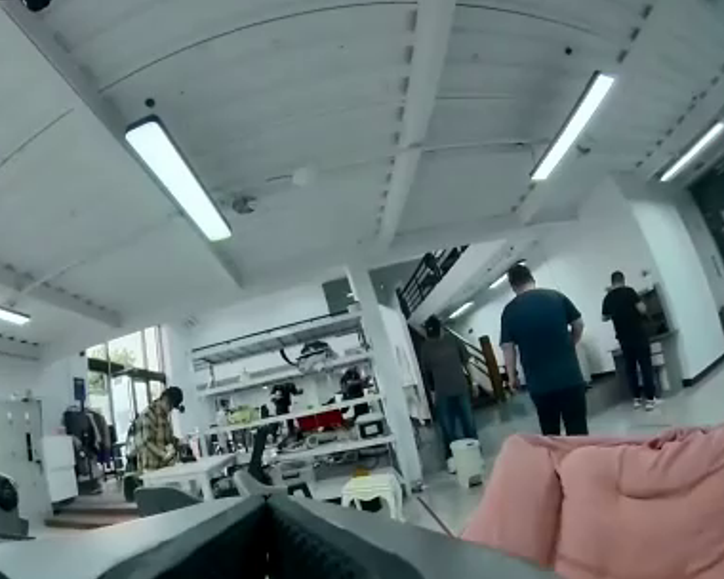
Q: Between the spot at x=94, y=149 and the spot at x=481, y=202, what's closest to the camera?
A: the spot at x=94, y=149
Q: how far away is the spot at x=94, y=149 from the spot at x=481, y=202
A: 3.96 m
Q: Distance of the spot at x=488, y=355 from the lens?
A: 5.26 m
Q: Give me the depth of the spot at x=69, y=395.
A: 2.76 m
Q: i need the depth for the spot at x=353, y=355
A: 2.92 m
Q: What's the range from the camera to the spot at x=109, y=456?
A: 2.85 m
